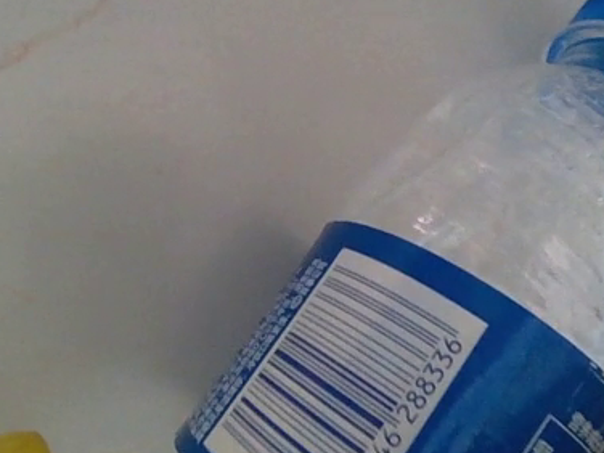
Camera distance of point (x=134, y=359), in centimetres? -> 11.6 centimetres
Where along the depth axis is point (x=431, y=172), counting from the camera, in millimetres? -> 89 millimetres
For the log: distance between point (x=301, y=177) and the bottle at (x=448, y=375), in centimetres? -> 6.0 centimetres
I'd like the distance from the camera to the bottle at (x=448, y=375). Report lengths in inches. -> 2.8 inches
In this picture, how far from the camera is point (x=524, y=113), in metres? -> 0.093 metres
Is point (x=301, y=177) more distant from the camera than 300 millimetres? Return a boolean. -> false
